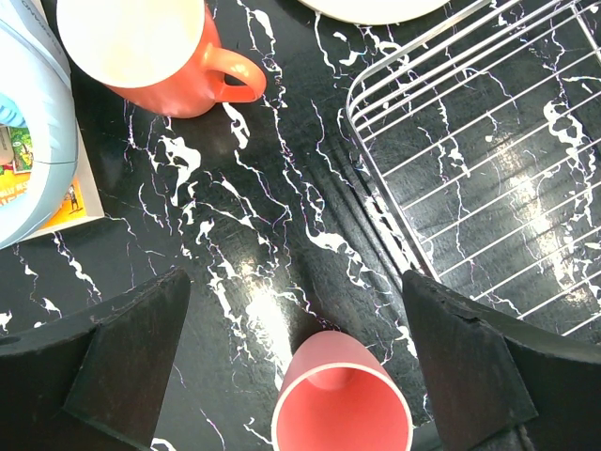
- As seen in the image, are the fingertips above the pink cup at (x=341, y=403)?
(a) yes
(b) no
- a
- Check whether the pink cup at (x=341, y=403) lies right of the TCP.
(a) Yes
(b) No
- a
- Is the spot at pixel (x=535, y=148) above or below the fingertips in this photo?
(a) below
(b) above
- b
